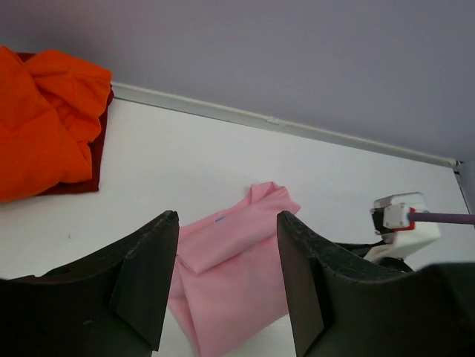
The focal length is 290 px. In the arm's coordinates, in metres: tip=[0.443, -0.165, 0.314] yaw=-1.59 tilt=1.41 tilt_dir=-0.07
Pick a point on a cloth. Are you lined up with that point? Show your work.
Cloth: at (228, 290)
Going straight down, the gripper lands at: (165, 294)
Offset right in the picture ≈ 0.088 m
Offset up in the picture ≈ 0.010 m
Picture right, in the arm's axes = (cos(yaw), sin(yaw)) = (cos(-1.59), sin(-1.59)) = (-0.019, -1.000)
Picture up, in the arm's axes = (-sin(yaw), cos(yaw)) = (1.000, -0.019)
Move = offset right * picture right + offset up * picture up = 0.088 * (-0.019, -1.000) + 0.010 * (1.000, -0.019) = (0.008, -0.088) m
New position = tip + move = (0.443, -0.165) + (0.008, -0.088) = (0.451, -0.253) m
Length of the move = sqrt(0.008^2 + (-0.088)^2) = 0.088 m
Lined up (within 0.02 m)? 0.088 >= 0.02, so no
